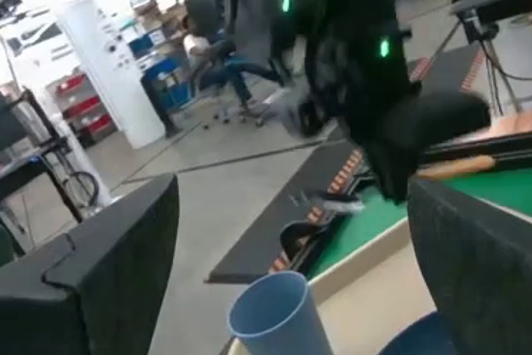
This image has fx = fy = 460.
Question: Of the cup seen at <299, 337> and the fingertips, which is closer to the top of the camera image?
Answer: the fingertips

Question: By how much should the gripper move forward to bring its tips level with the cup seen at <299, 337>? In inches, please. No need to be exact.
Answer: 9 in

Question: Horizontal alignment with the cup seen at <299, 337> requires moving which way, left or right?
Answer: right

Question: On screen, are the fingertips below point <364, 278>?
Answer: no

